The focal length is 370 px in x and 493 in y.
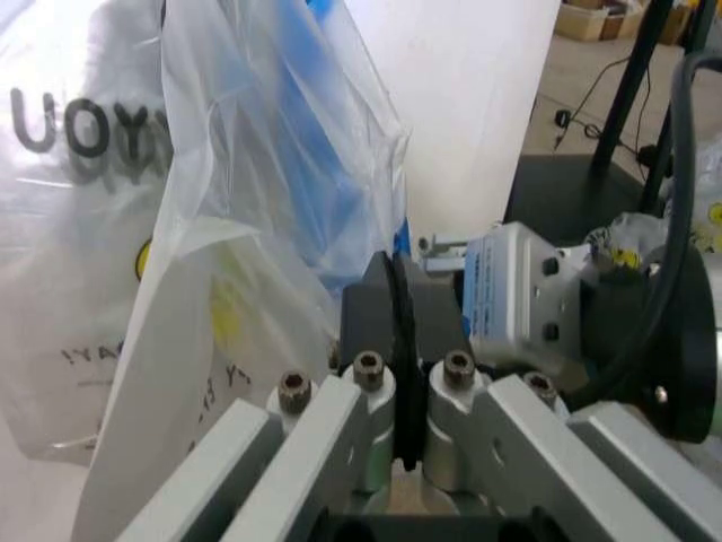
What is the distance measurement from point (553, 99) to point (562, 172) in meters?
0.901

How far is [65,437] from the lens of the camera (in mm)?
315

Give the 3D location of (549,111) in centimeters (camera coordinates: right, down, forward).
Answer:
(100.0, -64.3, 195.7)

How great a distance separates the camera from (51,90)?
9.43 inches

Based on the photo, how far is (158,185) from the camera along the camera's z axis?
28.7 centimetres

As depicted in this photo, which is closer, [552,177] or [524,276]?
[524,276]

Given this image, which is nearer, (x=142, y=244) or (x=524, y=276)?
(x=524, y=276)

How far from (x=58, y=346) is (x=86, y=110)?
141 mm

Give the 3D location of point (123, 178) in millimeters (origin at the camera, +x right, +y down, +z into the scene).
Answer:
(-178, -52, 272)

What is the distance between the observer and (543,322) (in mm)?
195

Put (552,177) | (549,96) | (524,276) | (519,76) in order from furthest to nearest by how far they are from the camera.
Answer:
(549,96) > (552,177) > (519,76) > (524,276)

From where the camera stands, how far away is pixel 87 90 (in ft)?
0.808

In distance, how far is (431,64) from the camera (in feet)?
1.486

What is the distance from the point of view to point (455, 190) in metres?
0.582

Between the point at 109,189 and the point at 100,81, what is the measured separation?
56 mm

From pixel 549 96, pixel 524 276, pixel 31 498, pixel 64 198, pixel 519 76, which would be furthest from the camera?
pixel 549 96

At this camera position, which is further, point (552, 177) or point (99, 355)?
point (552, 177)

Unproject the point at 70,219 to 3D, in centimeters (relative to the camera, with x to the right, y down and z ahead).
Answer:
(-21.2, -2.9, 26.4)

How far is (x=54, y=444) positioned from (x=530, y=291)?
0.389 meters

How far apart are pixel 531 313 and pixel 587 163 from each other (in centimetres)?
147.4

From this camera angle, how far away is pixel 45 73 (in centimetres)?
23.7

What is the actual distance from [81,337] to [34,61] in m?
0.152

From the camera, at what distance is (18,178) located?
24.6 cm
